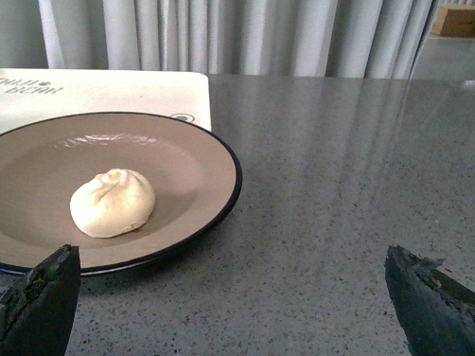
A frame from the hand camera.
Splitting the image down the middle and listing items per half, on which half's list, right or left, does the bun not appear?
right

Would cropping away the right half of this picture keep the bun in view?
yes

